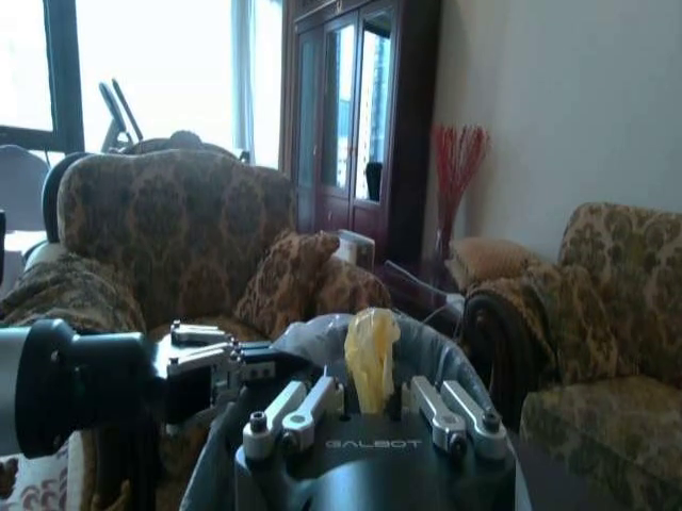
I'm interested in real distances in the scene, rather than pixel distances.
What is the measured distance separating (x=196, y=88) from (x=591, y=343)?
3.574m

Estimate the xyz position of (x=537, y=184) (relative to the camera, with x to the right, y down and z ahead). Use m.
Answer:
(1.214, -0.359, 2.160)

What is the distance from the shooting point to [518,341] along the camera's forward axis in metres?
1.366

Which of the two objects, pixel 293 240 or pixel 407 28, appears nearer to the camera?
pixel 293 240

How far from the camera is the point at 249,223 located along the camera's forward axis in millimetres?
1720

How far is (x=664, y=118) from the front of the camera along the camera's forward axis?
1678mm

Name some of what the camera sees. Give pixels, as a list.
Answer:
- yellowish scrap (372,359)

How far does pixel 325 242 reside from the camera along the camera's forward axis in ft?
4.699

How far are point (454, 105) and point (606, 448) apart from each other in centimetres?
203.9

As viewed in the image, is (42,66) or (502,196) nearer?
(502,196)

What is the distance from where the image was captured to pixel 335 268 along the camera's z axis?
146.5 cm

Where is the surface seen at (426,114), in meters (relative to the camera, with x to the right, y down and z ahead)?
(0.654, -0.868, 2.729)

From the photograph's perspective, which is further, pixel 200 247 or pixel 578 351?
pixel 200 247

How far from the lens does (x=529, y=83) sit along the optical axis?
2.181 metres

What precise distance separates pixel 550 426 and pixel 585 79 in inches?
60.49

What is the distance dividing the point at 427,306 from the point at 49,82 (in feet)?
10.852

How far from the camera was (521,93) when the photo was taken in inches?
87.60

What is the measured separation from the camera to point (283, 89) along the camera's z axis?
3824 millimetres
